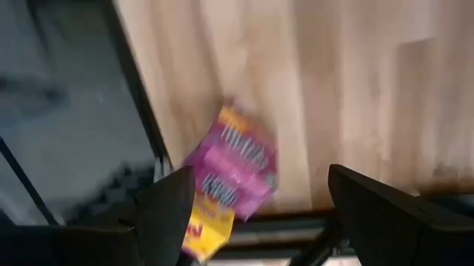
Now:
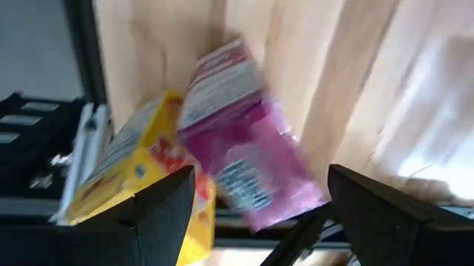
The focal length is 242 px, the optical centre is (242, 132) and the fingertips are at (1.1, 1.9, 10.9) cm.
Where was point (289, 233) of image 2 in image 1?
[311, 244]
